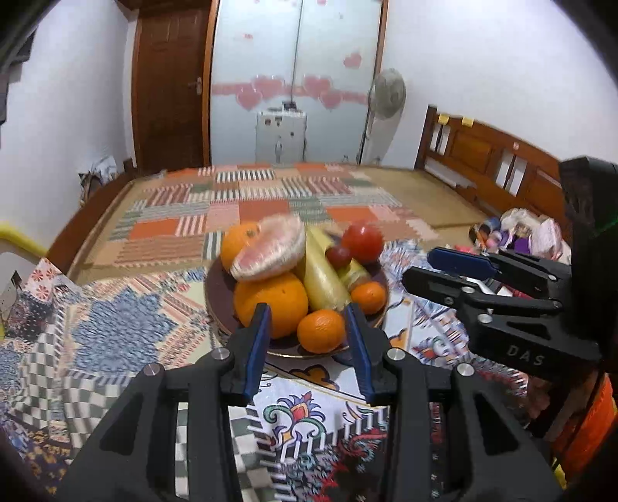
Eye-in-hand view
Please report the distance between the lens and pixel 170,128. 1.96 meters
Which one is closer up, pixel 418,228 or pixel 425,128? pixel 418,228
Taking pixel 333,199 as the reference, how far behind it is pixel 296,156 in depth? 0.75 meters
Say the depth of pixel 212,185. 0.94 meters
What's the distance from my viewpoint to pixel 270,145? 1.60 meters
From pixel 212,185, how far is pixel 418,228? 0.86 meters
